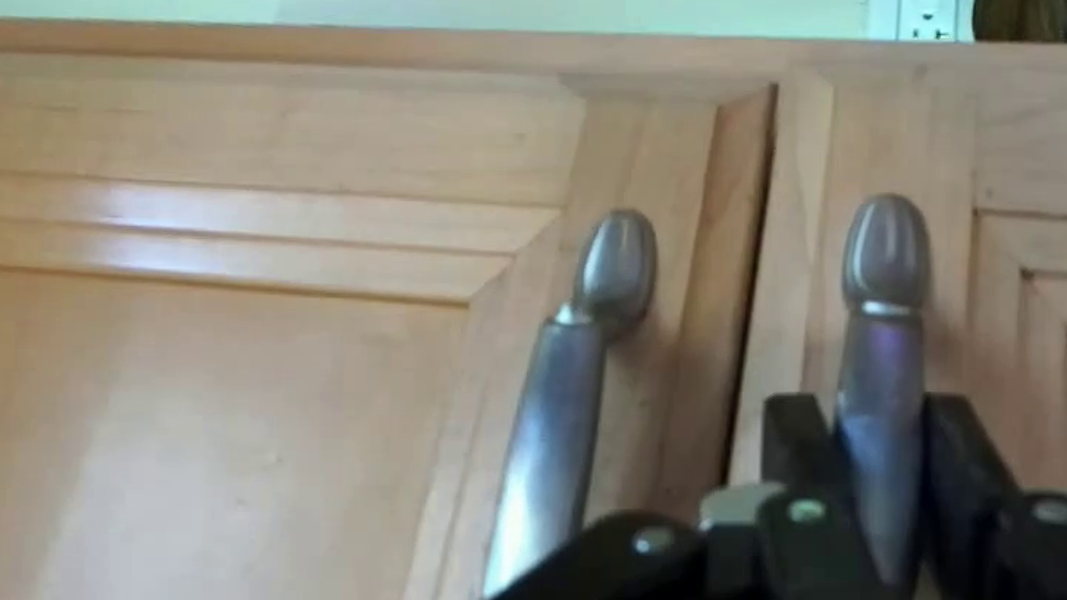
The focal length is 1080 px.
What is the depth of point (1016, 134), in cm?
21.7
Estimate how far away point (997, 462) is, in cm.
14.5
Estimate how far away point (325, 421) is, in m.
0.223
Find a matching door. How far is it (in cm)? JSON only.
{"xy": [72, 514], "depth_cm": 22.3}
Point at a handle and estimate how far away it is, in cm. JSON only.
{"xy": [882, 344], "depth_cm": 17.4}
